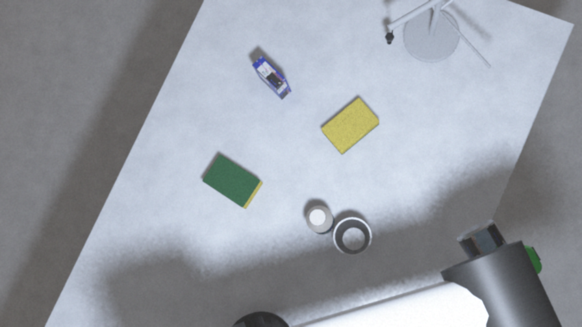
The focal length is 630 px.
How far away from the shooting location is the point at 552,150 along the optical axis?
2093 mm

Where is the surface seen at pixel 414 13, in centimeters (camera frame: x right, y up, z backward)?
(22.2, 27.0, -113.9)

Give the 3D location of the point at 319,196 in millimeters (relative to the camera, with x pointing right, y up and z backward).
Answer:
(60, -68, -1304)

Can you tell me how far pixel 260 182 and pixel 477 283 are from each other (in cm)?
64.4

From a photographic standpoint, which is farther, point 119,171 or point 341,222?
point 119,171

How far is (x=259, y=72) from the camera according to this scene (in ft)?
4.20

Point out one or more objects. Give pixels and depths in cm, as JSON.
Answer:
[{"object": "cup", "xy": [352, 236], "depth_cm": 127.8}, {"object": "box", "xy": [271, 78], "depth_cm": 126.7}, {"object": "sponge", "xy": [232, 181], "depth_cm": 129.3}]

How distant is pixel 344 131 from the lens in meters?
1.29

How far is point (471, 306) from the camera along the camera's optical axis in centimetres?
71.8

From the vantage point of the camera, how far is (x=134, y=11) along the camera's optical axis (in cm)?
237.3

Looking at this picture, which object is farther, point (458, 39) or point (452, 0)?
point (458, 39)

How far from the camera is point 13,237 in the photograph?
7.489ft

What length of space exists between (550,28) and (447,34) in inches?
8.24

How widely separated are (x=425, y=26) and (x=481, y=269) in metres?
0.73

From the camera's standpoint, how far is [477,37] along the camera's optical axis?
4.326 feet

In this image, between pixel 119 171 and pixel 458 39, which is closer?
pixel 458 39

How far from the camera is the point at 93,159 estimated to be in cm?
229.4

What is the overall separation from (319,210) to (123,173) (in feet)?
1.50
